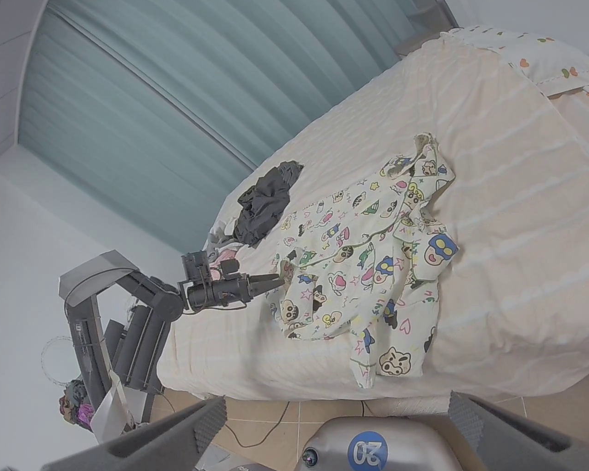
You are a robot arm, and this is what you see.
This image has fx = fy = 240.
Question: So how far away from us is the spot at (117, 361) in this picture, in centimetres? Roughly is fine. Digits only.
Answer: 185

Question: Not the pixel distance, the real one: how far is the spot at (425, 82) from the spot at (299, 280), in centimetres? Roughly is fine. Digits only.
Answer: 68

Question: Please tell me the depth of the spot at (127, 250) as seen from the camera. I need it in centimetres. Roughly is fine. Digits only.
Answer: 246

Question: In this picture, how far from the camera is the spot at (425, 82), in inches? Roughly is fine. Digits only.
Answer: 23

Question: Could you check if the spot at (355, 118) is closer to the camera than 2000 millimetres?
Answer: Yes.

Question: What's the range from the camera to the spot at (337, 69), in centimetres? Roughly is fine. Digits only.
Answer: 145

